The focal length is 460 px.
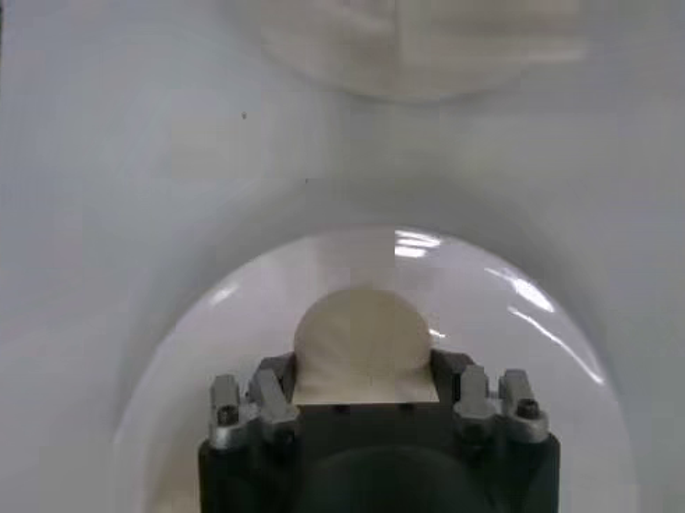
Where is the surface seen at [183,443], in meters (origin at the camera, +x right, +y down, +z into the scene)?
(-0.096, 0.114, 0.278)

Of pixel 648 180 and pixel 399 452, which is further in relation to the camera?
pixel 648 180

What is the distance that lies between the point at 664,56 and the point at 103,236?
43.3cm

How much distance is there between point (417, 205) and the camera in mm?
320

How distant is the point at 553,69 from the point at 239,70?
231 mm

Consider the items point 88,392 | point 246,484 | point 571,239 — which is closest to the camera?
point 246,484

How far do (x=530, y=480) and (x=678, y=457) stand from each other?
0.857 feet

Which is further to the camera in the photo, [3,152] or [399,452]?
[3,152]

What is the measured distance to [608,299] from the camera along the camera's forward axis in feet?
1.05

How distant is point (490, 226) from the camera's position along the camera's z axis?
0.32 m

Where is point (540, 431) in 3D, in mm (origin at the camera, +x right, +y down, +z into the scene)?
(66, 59, 150)

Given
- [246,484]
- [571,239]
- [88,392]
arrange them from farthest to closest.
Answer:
1. [571,239]
2. [88,392]
3. [246,484]

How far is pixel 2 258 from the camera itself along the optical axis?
0.969 feet

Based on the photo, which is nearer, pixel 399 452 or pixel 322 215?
pixel 399 452

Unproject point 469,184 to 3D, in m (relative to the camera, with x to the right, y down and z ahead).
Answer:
(0.090, -0.051, 0.325)

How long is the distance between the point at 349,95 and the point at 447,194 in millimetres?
98

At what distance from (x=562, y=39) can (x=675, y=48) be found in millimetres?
93

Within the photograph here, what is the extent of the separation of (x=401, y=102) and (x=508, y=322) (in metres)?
0.17

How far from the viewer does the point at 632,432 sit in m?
0.31

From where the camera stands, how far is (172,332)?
27.3 centimetres

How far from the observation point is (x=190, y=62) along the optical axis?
1.055 ft

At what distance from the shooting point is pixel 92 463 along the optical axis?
282 millimetres

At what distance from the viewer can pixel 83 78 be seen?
31.4 cm
